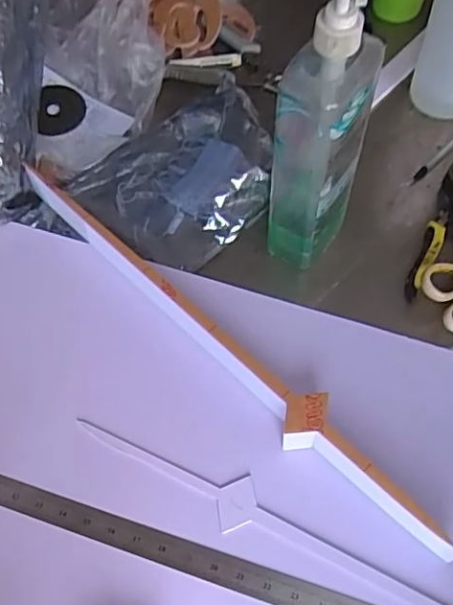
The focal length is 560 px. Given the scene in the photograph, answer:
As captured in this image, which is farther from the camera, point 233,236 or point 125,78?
point 125,78

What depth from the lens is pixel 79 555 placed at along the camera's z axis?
472 millimetres

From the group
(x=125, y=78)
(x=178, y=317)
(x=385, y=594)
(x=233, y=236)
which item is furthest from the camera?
(x=125, y=78)

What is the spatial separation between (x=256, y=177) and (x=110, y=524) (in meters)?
0.411

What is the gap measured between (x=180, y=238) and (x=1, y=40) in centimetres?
27.9

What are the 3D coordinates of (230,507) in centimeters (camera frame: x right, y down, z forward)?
(0.4, 19.4, 49.7)

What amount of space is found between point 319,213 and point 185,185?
0.202 meters

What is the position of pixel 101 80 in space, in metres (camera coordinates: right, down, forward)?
(-0.166, -0.278, 0.815)

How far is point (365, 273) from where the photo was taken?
2.130 feet

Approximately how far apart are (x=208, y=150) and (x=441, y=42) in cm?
28.6

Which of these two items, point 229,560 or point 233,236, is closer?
point 229,560

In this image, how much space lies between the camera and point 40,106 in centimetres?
80.4

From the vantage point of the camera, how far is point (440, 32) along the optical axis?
2.318 ft

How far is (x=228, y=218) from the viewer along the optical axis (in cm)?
67.5

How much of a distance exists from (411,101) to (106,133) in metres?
0.393

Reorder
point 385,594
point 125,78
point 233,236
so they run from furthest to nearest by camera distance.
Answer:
point 125,78 > point 233,236 > point 385,594

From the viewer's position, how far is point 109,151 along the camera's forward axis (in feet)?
2.447

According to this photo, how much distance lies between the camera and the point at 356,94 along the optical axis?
49.9cm

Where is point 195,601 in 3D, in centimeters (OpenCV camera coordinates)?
(-2.7, 26.4, 44.8)

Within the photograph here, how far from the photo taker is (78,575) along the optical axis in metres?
0.465

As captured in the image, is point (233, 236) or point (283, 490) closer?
point (283, 490)

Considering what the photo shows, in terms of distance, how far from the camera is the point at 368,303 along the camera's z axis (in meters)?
0.642

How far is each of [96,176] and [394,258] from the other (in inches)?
14.72
